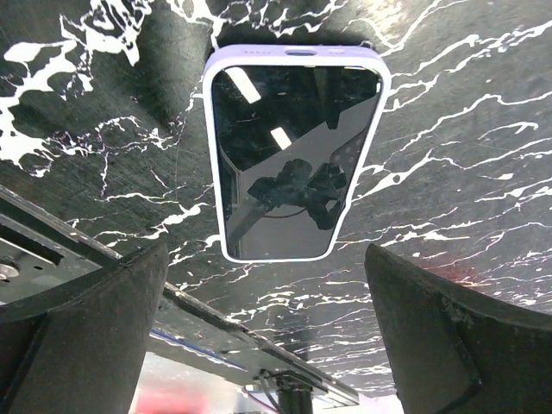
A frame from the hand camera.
Prompt: The phone width? Answer in a sentence.
Response: The estimated width of the phone is 75 mm.

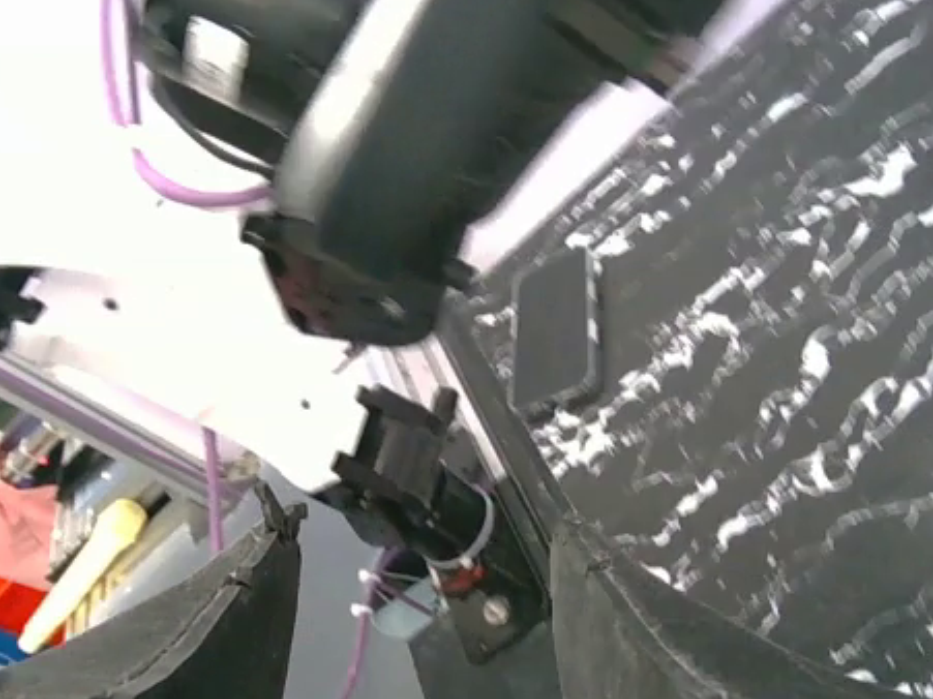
Prompt: The white label at pixel x=216, y=54 width? Answer in a sentence.
Response: The estimated width of the white label at pixel x=216, y=54 is 17 mm.

